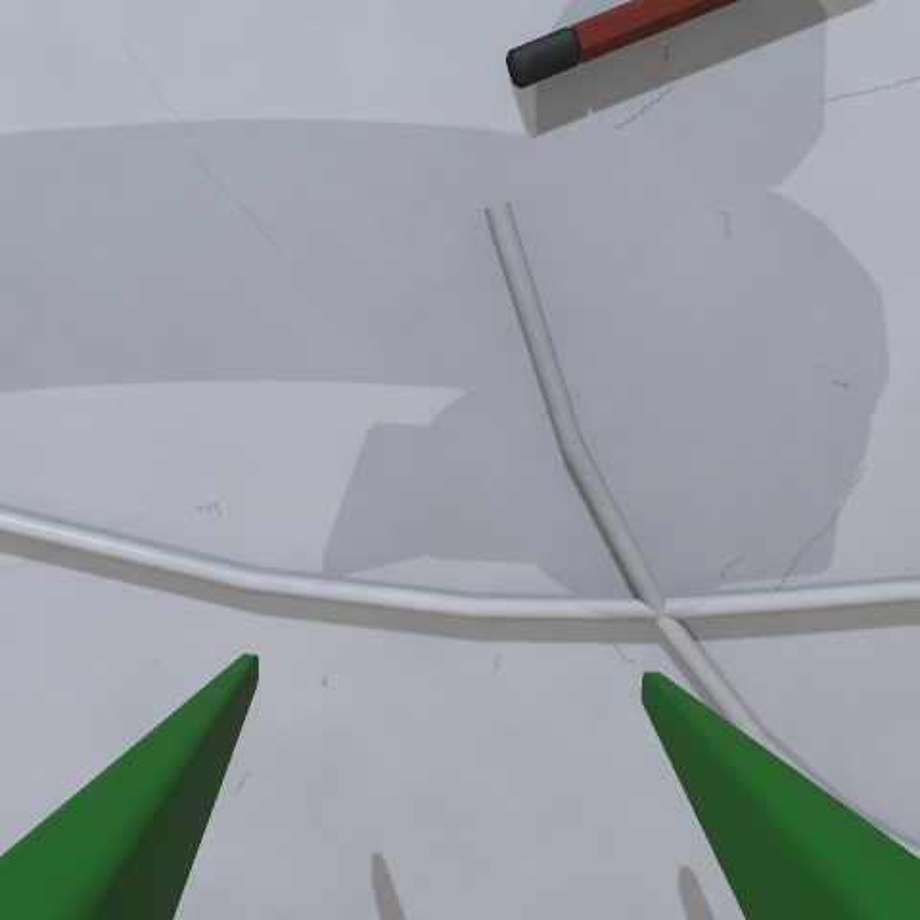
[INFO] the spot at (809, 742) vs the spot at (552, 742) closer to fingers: The spot at (552, 742).
